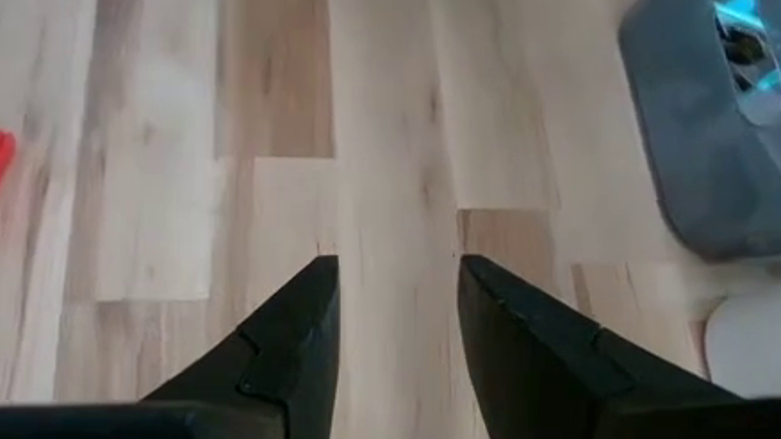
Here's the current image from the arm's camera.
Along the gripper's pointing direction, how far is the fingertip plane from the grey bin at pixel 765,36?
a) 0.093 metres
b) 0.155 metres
a)
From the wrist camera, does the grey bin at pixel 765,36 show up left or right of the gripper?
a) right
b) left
a)
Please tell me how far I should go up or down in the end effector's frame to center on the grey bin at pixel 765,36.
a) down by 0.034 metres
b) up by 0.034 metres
b)
